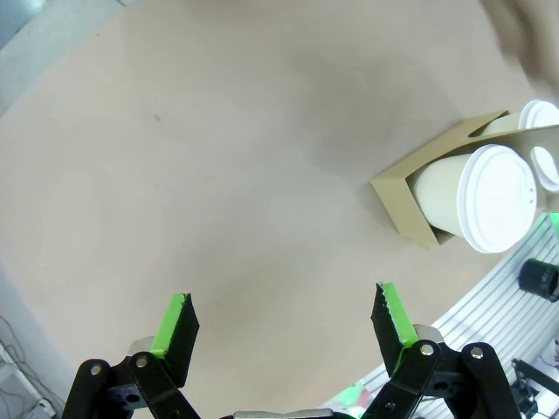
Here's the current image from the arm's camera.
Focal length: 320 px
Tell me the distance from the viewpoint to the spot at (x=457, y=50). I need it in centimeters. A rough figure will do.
about 37 centimeters
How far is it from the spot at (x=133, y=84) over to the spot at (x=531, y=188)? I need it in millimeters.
about 433 millimeters
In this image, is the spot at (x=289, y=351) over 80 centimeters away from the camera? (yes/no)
no
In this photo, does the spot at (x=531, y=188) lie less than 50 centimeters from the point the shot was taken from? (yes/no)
yes
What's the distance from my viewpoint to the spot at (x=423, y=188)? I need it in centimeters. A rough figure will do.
about 28 centimeters
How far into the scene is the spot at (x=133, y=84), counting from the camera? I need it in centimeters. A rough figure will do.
about 34 centimeters
